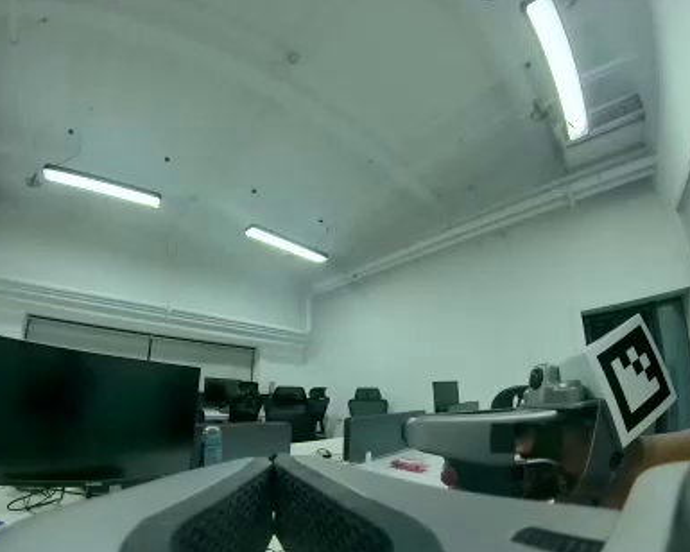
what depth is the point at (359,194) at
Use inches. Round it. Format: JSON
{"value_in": 138}

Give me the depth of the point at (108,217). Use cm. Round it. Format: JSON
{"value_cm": 282}

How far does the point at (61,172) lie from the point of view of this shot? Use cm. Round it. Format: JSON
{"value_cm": 157}

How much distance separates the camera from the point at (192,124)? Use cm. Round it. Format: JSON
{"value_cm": 226}

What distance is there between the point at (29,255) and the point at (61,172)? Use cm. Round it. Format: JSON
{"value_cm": 153}

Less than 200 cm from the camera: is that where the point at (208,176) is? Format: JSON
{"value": false}

